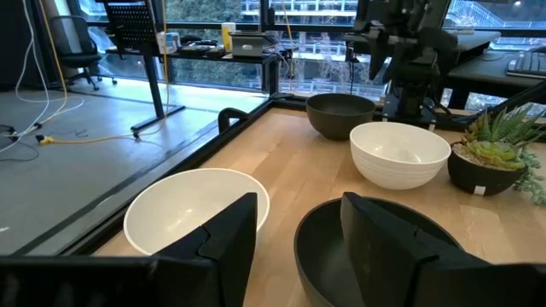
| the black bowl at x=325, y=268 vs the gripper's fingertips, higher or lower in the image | lower |
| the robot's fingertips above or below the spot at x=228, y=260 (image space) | above |
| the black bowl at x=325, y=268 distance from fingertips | 21.8 centimetres |
